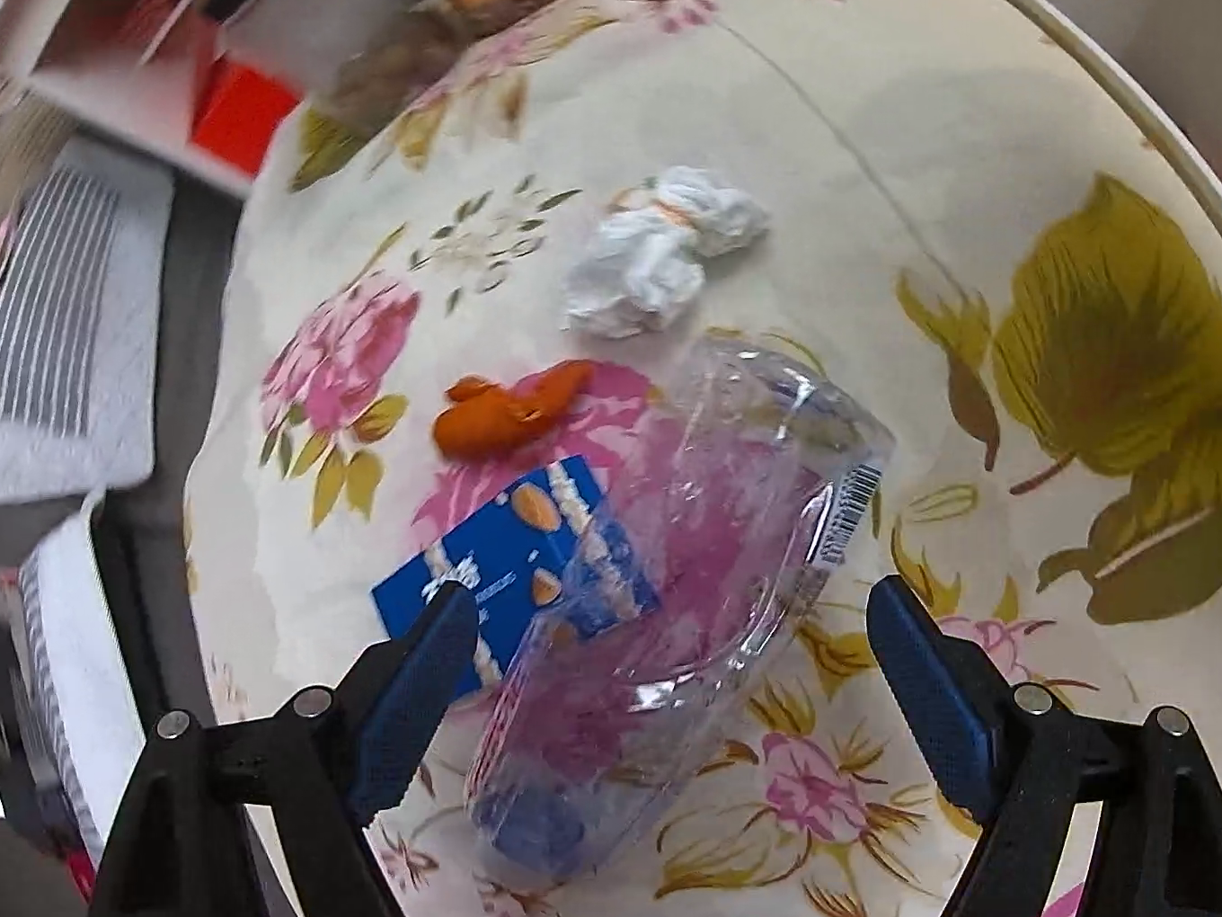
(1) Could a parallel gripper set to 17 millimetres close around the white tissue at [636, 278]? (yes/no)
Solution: No
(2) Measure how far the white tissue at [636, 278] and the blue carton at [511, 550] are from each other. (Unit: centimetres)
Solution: 9.2
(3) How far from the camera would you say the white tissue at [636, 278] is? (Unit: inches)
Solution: 5.9
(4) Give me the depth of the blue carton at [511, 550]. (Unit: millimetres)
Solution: 168
